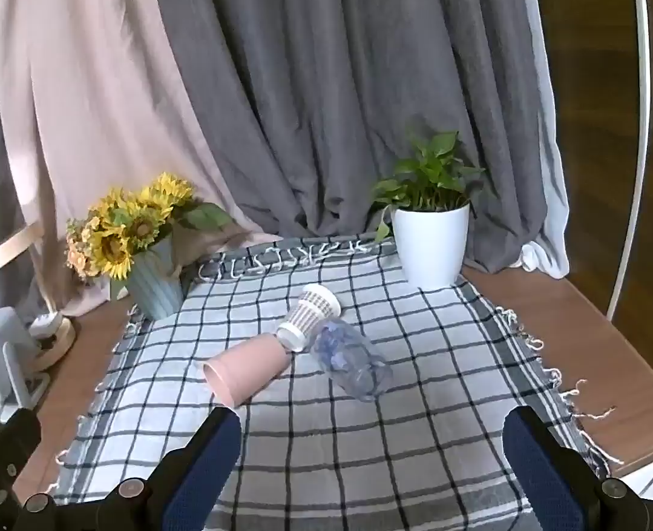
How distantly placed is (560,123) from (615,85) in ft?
0.555

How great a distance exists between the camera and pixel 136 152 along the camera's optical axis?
27.90 inches

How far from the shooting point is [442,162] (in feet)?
1.844

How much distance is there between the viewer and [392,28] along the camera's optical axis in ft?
1.905

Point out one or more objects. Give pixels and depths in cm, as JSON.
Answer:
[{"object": "white pot", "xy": [430, 244], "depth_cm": 61.4}, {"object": "ribbed pot", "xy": [157, 285], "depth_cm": 69.3}]

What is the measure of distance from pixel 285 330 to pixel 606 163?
57.4cm

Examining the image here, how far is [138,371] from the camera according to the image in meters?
0.577

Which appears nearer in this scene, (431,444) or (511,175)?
(431,444)

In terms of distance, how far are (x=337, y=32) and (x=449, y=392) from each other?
2.003 feet

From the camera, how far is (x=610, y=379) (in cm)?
39.0

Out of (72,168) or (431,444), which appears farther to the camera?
(72,168)

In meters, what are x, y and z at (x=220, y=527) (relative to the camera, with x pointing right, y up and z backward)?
(-0.123, -0.272, -0.316)

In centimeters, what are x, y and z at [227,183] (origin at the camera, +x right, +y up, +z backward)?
(-22.7, 18.9, -82.0)

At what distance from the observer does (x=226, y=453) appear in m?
0.092

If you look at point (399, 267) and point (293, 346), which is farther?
point (399, 267)

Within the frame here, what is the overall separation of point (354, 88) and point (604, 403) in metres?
0.654

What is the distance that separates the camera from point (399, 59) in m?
0.608

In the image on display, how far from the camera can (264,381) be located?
489 millimetres
